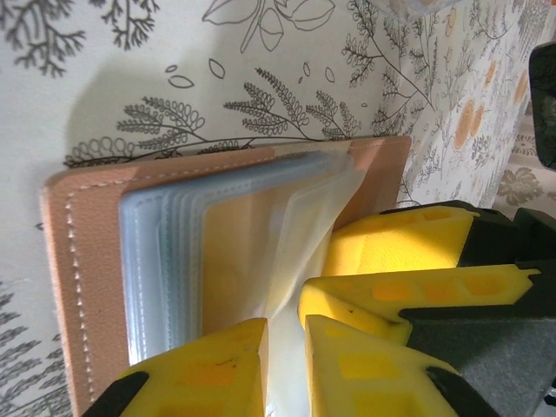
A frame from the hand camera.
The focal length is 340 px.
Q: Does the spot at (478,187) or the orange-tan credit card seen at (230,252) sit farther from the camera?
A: Looking at the spot at (478,187) and the orange-tan credit card seen at (230,252), the one further back is the spot at (478,187).
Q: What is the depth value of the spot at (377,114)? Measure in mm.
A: From where the picture was taken, the spot at (377,114) is about 149 mm away.
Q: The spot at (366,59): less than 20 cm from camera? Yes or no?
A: yes
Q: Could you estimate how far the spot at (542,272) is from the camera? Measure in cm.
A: From the viewpoint of this photo, the spot at (542,272) is 8.7 cm away.
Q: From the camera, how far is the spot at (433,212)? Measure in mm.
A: The distance from the camera to the spot at (433,212) is 140 mm.
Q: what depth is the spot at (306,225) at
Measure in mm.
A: The spot at (306,225) lies at roughly 120 mm from the camera.
